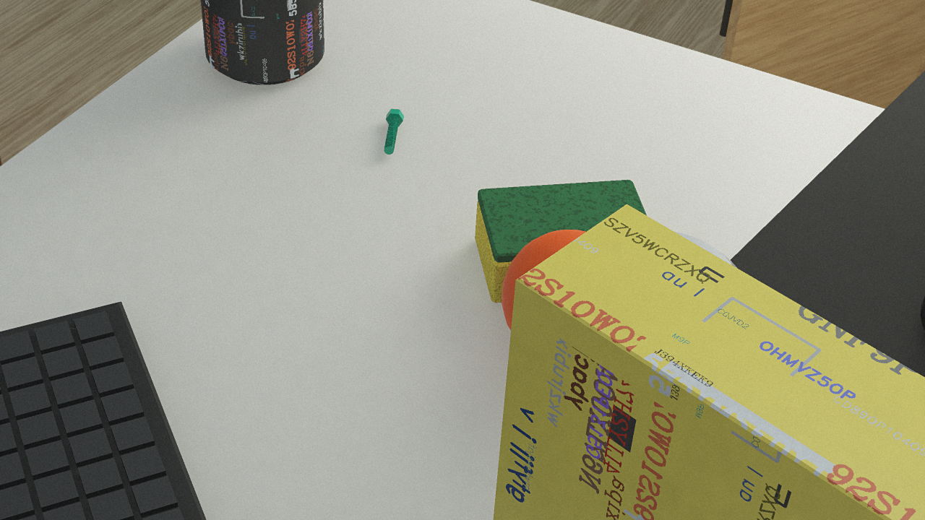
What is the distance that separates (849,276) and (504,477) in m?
0.340

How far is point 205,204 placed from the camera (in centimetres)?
77.2

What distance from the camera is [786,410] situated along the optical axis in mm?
385

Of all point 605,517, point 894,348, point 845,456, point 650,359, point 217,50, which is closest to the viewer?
point 845,456

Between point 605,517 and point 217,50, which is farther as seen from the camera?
point 217,50

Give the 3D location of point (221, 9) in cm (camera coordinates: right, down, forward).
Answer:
(-14.6, -15.2, 82.9)

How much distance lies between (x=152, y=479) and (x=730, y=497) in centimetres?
29.8

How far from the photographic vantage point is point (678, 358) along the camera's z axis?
15.69 inches

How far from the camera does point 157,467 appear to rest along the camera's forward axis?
0.604 metres

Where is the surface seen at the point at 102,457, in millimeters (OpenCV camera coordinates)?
(-160, 88, 609)

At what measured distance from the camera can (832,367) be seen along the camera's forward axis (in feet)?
1.307

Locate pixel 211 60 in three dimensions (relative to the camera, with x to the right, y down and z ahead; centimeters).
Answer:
(-15.8, -12.6, 86.5)

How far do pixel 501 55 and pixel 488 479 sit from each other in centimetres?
36.2

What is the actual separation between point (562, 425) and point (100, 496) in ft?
0.805

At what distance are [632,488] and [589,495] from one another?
2.3 centimetres

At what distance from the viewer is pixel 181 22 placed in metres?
2.565

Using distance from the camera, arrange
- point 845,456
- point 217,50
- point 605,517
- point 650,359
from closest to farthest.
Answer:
point 845,456
point 650,359
point 605,517
point 217,50

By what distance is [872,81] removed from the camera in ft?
5.781

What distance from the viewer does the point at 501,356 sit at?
27.19 inches

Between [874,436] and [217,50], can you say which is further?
[217,50]

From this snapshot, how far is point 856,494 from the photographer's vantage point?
36.3 cm

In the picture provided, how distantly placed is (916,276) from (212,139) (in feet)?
1.350
